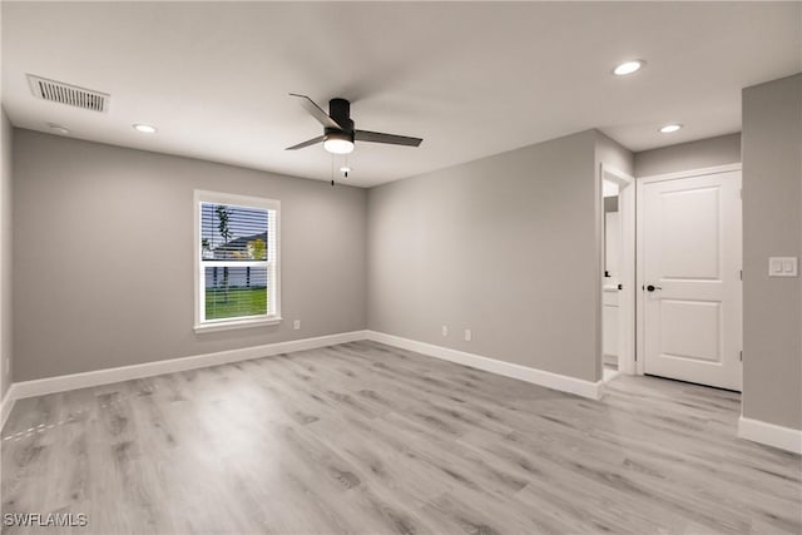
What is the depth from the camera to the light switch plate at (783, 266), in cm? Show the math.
Opposite edges: (768, 266), (798, 266)
True size across the view: about 20.8 cm
Size in pixels = 798 - 768 = 30 px
Focal length: about 360 px
Depth = focal length * true size / size in pixels = 360 * 20.8 / 30 = 249.6 cm
